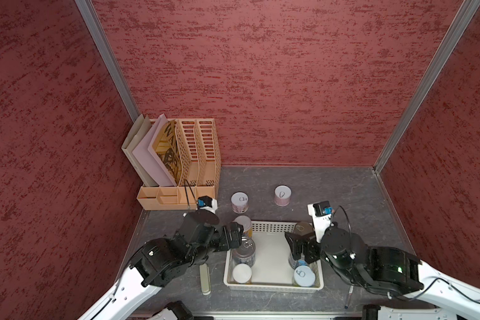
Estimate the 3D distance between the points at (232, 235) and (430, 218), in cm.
80.2
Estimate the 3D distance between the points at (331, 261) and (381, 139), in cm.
92.4
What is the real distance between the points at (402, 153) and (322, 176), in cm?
37.8
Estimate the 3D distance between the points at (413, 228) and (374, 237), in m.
0.183
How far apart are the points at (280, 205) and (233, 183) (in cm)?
26.9
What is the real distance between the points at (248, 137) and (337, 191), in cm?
51.4
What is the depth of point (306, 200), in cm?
110.6
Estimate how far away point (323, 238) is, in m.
0.458
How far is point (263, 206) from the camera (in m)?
1.073
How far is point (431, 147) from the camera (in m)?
0.899
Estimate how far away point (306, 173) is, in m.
1.207
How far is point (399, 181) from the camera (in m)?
1.089
